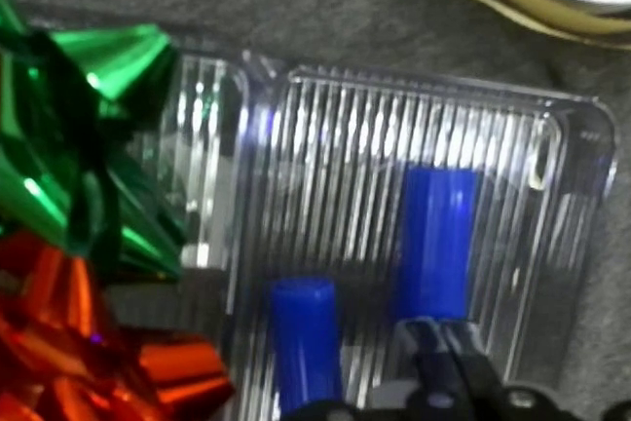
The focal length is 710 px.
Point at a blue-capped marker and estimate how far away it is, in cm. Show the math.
Pixel: (440, 190)
Edge pixels: (429, 316), (439, 169)
Size in the image = √((439 - 429)² + (316 - 169)²) = 147 px
True size ≈ 3.2 cm
Depth = focal length · true size / size in the image = 710 · 3.2 / 147 = 15.5 cm
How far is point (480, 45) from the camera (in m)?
0.173
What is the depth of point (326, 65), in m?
0.173
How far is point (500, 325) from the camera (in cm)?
18.7
